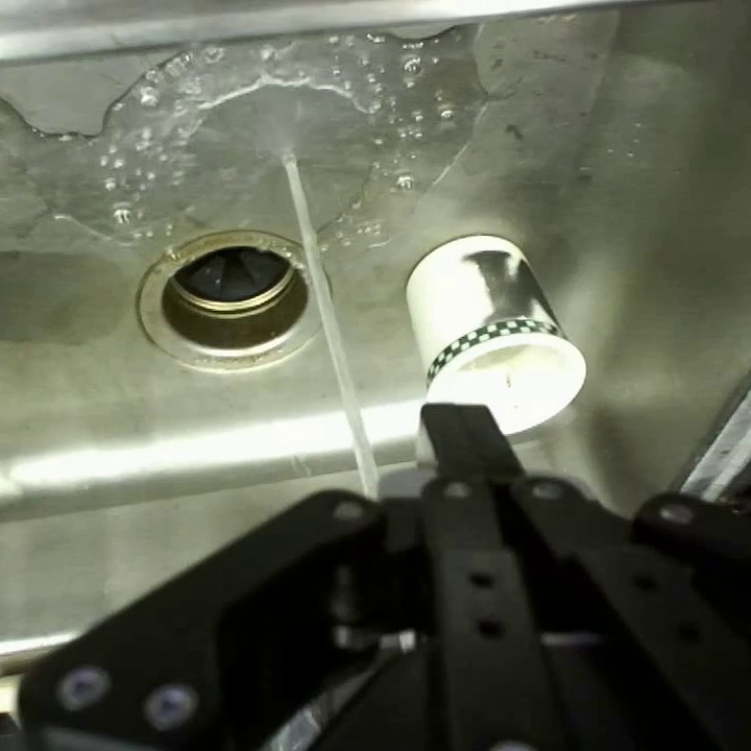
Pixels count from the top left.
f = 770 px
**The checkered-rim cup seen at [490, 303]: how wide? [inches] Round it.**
Just about 3 in.

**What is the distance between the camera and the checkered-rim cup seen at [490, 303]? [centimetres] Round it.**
40 cm from the camera.

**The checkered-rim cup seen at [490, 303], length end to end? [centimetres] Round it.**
It comes to about 11 cm.

